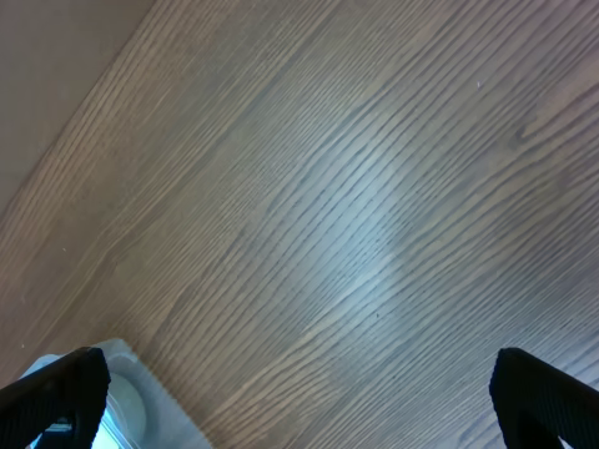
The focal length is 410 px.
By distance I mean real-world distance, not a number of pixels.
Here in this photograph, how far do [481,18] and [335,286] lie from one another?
0.275 metres

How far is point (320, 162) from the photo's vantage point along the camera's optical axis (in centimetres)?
39.9

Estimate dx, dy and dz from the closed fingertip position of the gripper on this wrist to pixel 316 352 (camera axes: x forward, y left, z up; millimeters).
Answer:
(314, -19, -94)

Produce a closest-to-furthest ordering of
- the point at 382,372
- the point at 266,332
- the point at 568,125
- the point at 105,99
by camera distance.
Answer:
1. the point at 568,125
2. the point at 382,372
3. the point at 266,332
4. the point at 105,99

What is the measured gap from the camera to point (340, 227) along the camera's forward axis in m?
0.396

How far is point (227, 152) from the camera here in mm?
427

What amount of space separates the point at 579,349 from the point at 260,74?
0.386 m

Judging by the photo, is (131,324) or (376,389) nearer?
(376,389)

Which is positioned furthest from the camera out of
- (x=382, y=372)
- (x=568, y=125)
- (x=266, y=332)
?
(x=266, y=332)

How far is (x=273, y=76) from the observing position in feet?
1.340

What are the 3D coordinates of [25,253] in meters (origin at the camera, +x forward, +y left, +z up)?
(0.515, 0.355, -0.038)

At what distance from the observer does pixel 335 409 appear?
406mm

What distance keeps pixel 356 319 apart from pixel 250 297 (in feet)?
0.370

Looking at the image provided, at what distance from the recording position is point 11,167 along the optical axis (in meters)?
0.479

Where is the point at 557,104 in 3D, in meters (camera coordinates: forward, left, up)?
(0.339, -0.216, 0.101)

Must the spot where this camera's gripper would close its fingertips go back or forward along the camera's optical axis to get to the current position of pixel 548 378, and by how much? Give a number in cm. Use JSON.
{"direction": "back", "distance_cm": 1.9}

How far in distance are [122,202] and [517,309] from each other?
1.390ft

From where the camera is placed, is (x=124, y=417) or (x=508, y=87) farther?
(x=124, y=417)

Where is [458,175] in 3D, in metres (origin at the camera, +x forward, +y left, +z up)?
(0.363, -0.142, 0.044)

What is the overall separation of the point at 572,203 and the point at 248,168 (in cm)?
29.5

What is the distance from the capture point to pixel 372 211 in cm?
38.6

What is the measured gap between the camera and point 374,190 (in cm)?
38.5

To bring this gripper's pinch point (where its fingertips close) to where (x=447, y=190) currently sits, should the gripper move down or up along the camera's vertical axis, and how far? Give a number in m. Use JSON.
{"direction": "up", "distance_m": 0.065}

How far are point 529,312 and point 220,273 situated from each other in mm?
298

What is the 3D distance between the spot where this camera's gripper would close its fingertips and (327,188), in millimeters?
312

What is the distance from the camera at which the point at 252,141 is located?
0.418 metres

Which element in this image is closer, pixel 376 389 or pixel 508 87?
pixel 508 87
